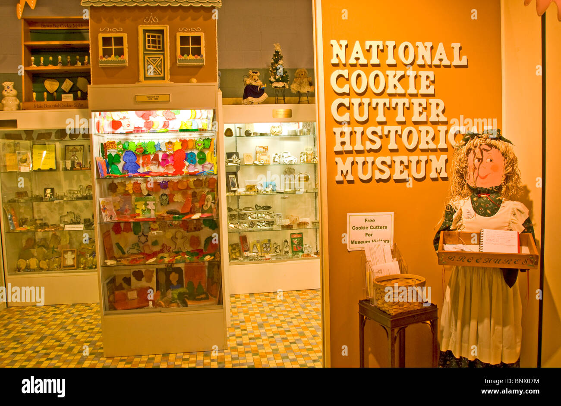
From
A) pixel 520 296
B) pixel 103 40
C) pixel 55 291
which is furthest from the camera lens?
pixel 55 291

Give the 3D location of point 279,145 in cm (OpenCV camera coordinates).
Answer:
(-1, -82, 555)

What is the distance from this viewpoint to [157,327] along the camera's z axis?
371cm

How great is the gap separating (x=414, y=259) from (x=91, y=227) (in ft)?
14.4

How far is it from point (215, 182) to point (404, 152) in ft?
6.05

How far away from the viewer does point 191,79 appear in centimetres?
366

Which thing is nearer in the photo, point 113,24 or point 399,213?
point 399,213

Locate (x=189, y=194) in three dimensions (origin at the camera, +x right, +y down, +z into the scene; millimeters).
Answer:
(-890, -87, 3852)

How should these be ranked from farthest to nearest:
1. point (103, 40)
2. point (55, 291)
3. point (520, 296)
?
1. point (55, 291)
2. point (103, 40)
3. point (520, 296)

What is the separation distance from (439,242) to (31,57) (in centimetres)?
558

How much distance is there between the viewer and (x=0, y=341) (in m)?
4.06

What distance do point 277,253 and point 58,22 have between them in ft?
14.0

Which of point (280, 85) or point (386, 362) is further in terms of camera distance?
point (280, 85)

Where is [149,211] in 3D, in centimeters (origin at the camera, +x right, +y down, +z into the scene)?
(-127, 9, 381)

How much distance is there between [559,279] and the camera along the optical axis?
7.99ft

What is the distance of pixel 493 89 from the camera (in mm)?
2723

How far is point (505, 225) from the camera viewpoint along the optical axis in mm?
2297

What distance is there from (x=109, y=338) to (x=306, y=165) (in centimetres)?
327

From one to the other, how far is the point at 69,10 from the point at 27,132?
1.85 metres

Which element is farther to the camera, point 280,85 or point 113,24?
point 280,85

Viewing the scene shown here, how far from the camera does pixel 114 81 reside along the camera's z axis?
3.63 metres

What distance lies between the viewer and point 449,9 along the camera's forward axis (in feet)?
8.75

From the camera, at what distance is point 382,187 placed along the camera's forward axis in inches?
105
